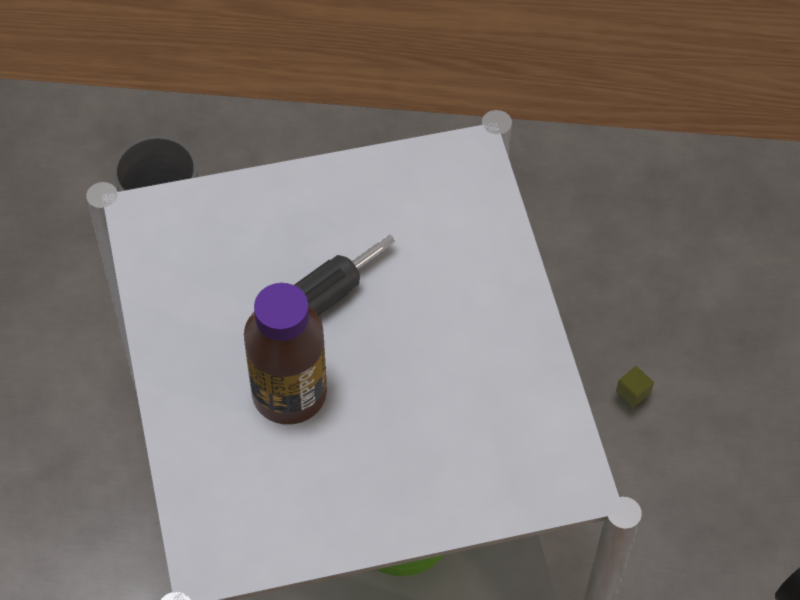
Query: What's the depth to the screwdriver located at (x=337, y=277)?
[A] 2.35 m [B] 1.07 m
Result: [B]
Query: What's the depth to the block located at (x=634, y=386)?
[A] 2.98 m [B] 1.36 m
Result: [B]
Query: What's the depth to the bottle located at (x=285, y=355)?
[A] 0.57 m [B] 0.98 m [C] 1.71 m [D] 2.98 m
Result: [B]
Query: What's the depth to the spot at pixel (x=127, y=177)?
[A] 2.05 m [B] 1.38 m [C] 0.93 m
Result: [B]
